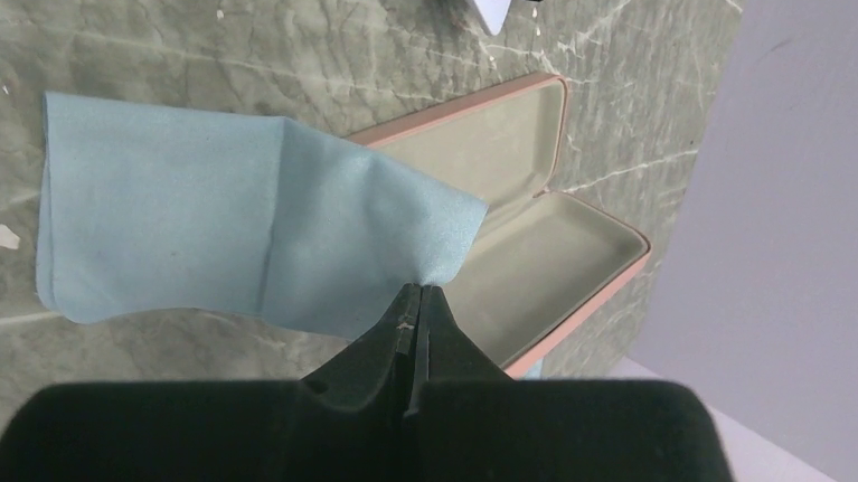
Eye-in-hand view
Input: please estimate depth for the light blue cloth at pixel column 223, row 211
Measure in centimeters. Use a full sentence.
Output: Along the camera's viewing axis, the light blue cloth at pixel column 223, row 211 is 15.7 centimetres out.
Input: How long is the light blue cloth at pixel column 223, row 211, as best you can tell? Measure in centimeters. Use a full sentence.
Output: The longest side of the light blue cloth at pixel column 223, row 211 is approximately 11.8 centimetres.
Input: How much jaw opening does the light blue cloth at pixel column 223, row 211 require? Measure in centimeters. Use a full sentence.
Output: The light blue cloth at pixel column 223, row 211 is roughly 6.9 centimetres across.
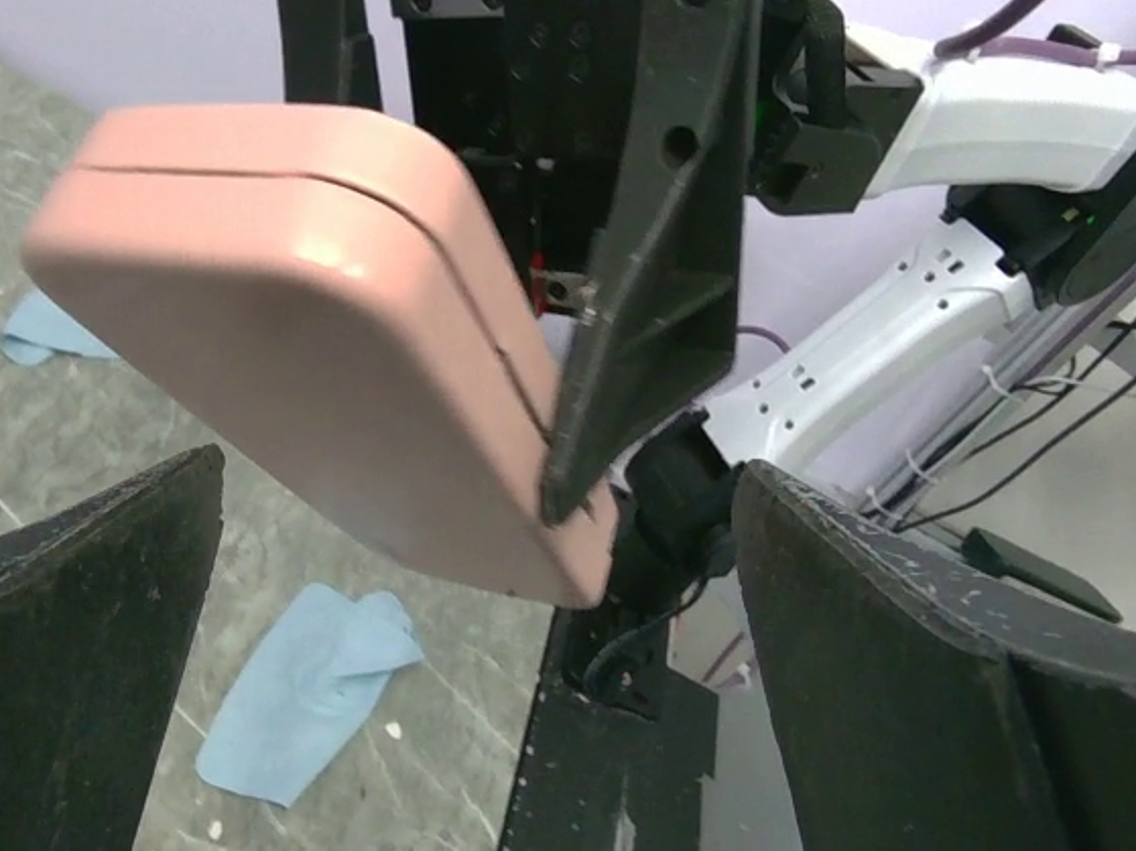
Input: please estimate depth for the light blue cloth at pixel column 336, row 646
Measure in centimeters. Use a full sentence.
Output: Along the camera's viewing axis, the light blue cloth at pixel column 336, row 646 is 50.0 centimetres out.
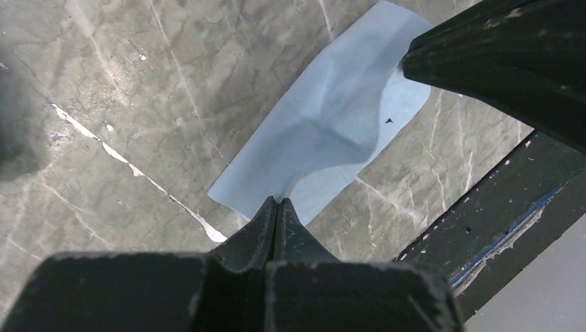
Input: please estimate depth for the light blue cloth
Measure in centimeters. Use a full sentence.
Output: Along the camera's viewing axis, the light blue cloth is 16.9 centimetres out.
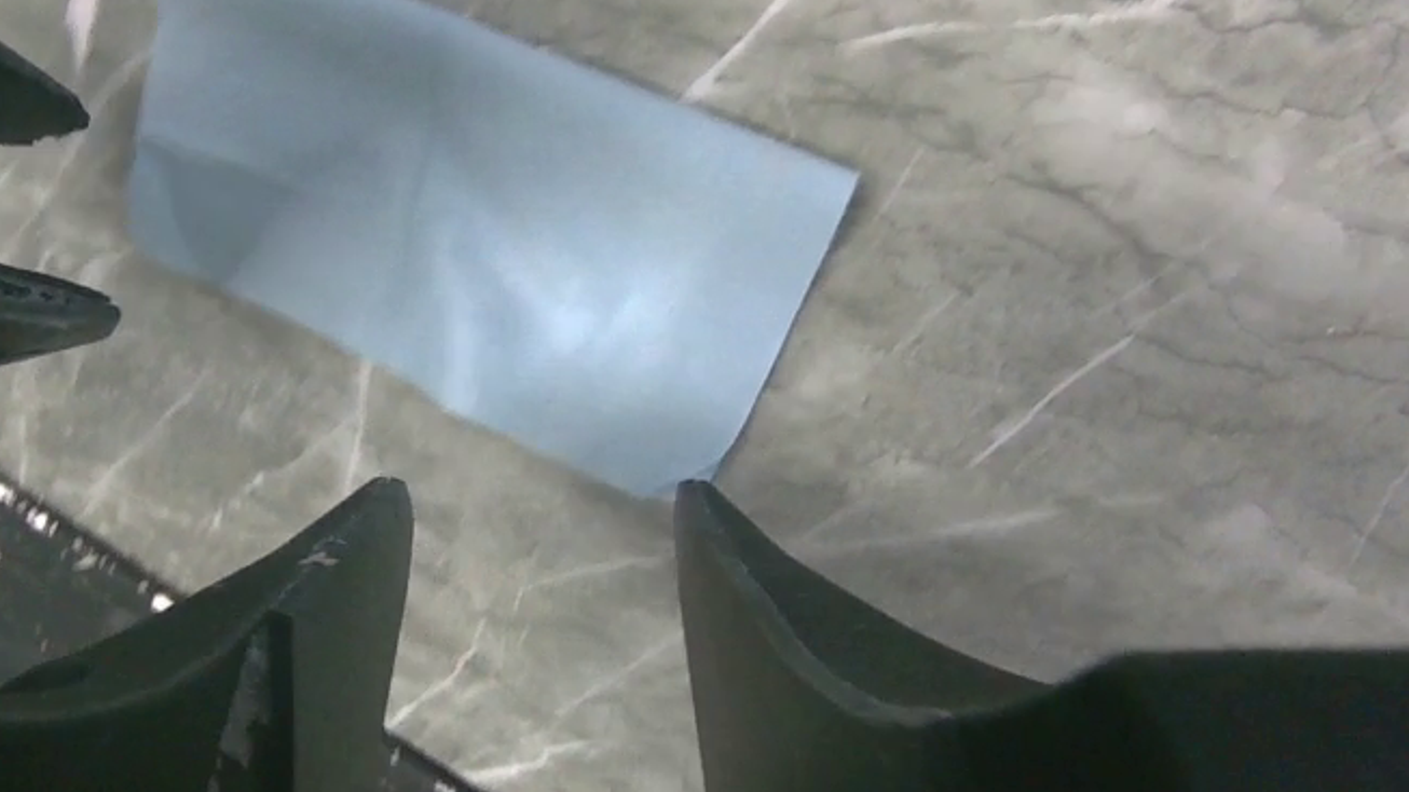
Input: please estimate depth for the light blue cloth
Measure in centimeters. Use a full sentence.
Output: Along the camera's viewing axis, the light blue cloth is 17.0 centimetres out.
